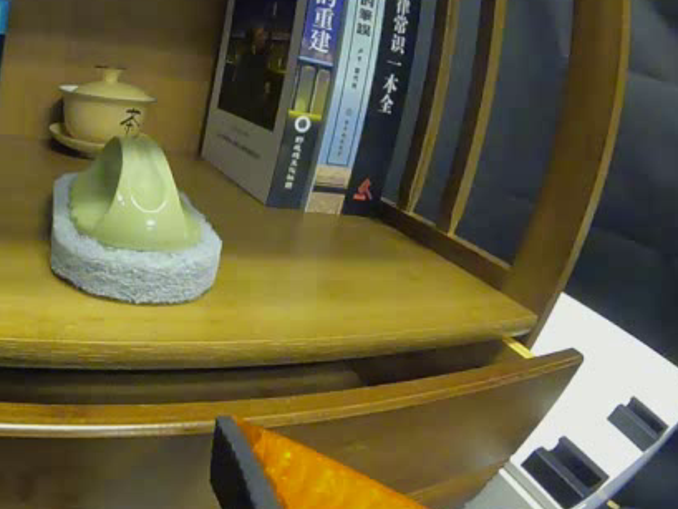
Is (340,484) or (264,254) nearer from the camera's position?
(340,484)

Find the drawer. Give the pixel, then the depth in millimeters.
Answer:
[12, 433], 113 millimeters

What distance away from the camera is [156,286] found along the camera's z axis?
207mm

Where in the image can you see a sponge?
[131, 267]

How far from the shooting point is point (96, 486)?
13.3 cm

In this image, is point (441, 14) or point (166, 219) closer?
point (166, 219)

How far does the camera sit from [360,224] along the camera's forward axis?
426mm

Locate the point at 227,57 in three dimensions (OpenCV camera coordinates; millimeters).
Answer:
(-92, -211, 472)

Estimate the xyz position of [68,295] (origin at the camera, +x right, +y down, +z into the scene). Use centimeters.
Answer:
(-10.5, 2.0, 19.5)

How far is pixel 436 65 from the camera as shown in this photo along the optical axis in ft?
1.316

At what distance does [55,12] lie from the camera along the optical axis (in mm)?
392

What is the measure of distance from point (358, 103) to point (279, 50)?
76 mm

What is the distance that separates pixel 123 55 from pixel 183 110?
0.088 metres

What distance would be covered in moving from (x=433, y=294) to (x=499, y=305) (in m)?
0.049

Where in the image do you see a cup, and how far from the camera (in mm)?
(136,198), 208 mm

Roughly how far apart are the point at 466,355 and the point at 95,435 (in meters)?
0.237

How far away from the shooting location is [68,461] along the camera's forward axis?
0.125 meters

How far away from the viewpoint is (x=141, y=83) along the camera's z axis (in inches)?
18.51

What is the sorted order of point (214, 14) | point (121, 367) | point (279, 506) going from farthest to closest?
point (214, 14)
point (121, 367)
point (279, 506)

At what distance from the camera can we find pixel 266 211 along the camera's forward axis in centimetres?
39.4
